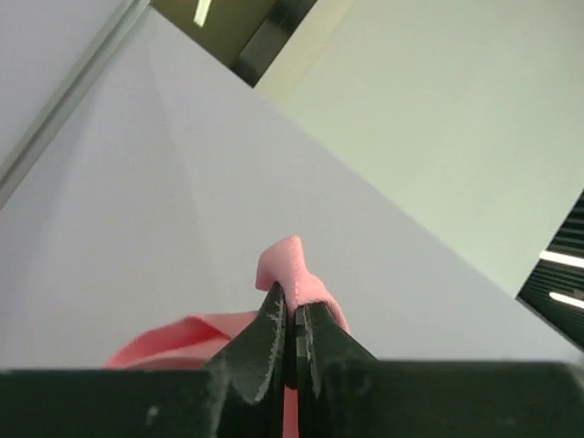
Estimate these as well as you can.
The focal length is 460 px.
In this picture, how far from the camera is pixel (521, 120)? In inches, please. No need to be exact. About 45 inches.
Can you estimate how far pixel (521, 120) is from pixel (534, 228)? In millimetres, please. It comes to 272 millimetres.
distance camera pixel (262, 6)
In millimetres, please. It's about 2801 millimetres away.
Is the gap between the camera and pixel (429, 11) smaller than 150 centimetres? yes
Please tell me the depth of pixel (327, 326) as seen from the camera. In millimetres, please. 104 millimetres, roughly.
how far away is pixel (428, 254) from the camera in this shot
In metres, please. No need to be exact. Roughly 0.85 metres from the viewpoint.
